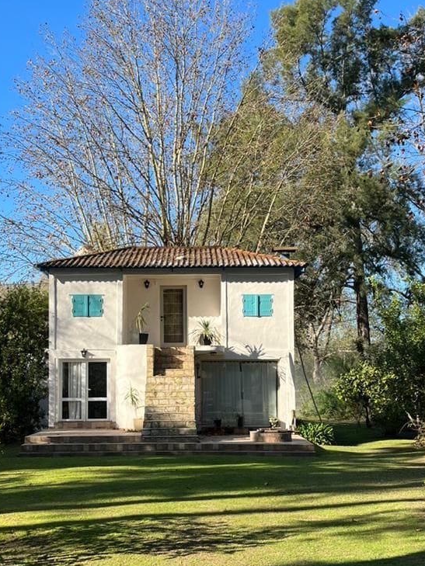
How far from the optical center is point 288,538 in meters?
7.69

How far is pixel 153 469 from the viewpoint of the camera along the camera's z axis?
1409 centimetres

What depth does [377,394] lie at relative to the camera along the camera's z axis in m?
20.3

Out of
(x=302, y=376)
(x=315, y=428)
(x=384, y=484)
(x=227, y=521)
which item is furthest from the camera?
(x=302, y=376)

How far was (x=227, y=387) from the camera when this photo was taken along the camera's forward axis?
866 inches

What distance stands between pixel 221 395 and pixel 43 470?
337 inches

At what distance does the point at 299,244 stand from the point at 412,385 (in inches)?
512

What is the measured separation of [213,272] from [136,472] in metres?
9.50

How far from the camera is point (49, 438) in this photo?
714 inches

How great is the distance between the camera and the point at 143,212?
29663mm

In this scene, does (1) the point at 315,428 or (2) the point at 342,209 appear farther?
(2) the point at 342,209

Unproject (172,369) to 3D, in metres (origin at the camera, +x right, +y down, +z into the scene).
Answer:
(-1.20, 2.58, 20.77)

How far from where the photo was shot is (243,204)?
29834mm

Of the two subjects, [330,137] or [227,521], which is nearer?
[227,521]

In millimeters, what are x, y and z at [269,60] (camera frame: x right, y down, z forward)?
(2359, -9194, 30284)

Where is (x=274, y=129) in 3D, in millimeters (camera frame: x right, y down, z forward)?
(2478, -6144, 29143)

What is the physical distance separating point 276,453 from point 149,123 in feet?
52.1

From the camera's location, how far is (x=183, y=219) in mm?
29429

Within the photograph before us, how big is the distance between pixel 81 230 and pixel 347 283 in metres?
11.9

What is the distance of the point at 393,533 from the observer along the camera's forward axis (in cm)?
801

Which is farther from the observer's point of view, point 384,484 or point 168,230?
point 168,230

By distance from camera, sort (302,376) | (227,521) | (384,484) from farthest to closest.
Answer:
(302,376) > (384,484) > (227,521)

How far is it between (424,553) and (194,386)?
13447 mm
